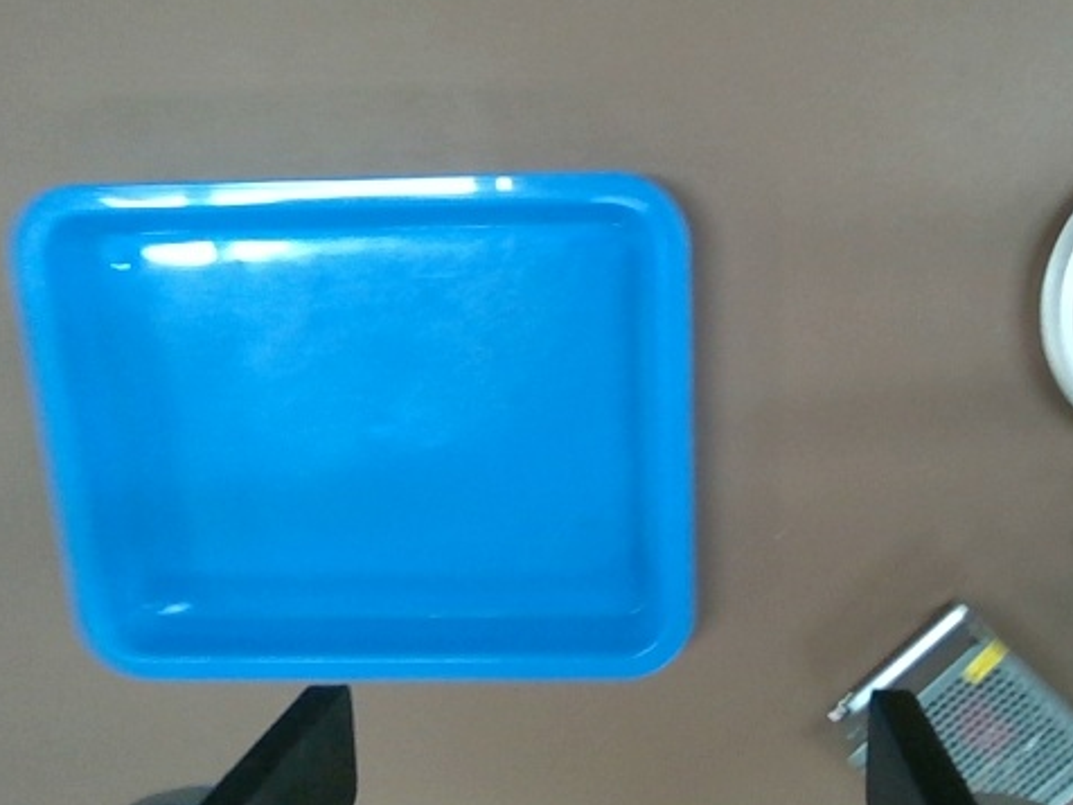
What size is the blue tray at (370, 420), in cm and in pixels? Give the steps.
Actual size ≈ 33.6 cm
Opposite edges: (46, 436), (691, 424)
Size in pixels = √((691 - 46)² + (436 - 424)²) = 645 px
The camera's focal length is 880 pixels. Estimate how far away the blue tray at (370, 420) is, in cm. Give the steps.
Depth = focal length × actual size / size in pixels = 880 × 33.6 / 645 = 45.8 cm
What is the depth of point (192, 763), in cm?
52.0
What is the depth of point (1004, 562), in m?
0.49
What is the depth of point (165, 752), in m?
0.52
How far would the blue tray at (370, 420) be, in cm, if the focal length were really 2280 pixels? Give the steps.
Depth = focal length × actual size / size in pixels = 2280 × 33.6 / 645 = 118.8 cm
